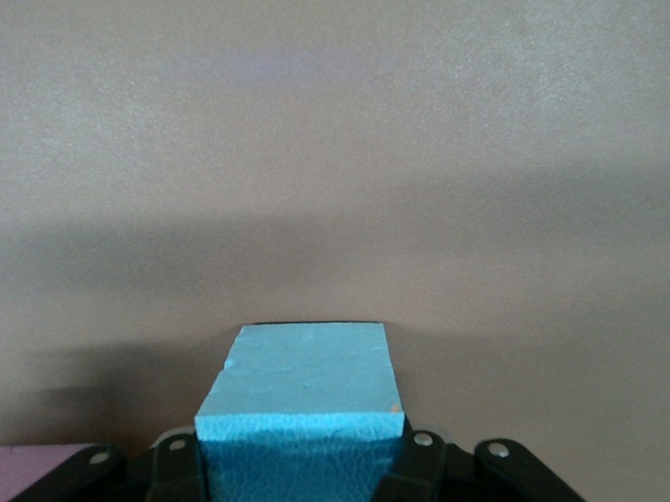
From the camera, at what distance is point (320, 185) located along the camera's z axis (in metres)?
0.159

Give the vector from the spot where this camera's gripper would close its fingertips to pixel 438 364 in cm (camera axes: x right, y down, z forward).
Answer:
(5.5, -1.1, 1.3)

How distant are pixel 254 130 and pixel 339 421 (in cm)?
10.9

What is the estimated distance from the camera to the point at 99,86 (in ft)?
0.503

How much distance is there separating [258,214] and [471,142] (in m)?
0.088

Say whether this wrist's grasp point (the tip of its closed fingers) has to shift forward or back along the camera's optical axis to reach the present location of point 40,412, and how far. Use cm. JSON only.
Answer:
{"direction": "forward", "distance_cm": 2.1}

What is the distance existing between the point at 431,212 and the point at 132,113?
0.403 ft

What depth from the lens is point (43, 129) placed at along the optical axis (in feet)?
0.516

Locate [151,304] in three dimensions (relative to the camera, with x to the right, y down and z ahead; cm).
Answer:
(-8.0, 2.2, 17.2)

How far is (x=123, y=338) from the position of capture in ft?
0.578

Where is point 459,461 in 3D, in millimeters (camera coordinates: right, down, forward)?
(33, 57, 110)

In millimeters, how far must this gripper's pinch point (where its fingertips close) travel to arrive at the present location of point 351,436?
57

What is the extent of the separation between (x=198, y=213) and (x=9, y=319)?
0.099 meters

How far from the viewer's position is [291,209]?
0.162 meters

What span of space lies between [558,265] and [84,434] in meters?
0.226

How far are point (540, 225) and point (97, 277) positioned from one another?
18.5 centimetres

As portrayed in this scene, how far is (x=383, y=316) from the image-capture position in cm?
17.2

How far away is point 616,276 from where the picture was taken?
167mm

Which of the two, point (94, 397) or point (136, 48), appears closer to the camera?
point (136, 48)

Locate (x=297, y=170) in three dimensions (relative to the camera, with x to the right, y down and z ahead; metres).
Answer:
(-0.015, -0.032, 0.158)

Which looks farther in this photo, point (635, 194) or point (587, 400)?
point (587, 400)

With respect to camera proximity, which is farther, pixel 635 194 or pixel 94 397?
pixel 94 397

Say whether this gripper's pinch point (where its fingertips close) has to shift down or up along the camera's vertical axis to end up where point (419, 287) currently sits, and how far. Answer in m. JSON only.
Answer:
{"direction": "up", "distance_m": 0.045}

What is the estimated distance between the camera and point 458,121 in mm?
154

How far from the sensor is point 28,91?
15.4 cm
